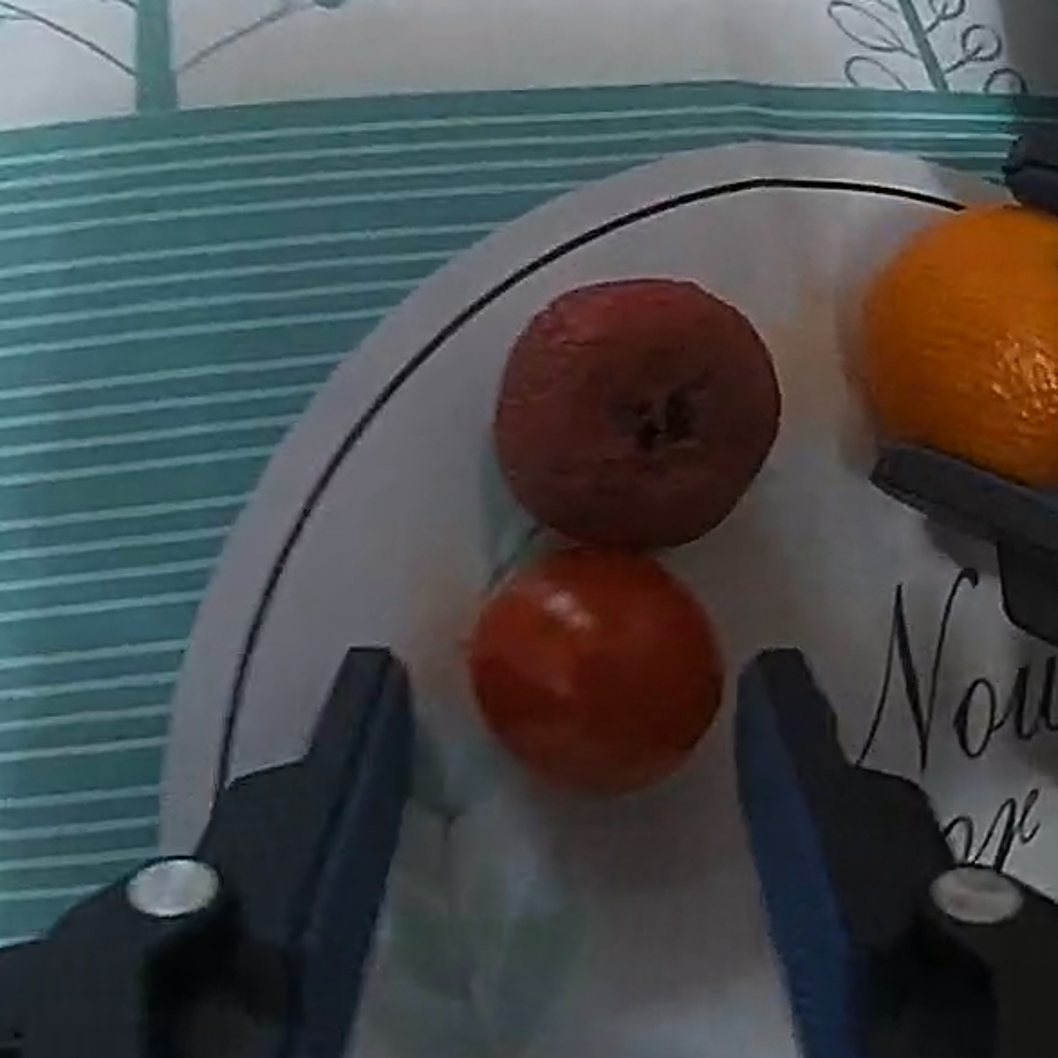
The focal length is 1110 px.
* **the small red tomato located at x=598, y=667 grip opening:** 2.8cm
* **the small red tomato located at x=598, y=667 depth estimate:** 11.5cm
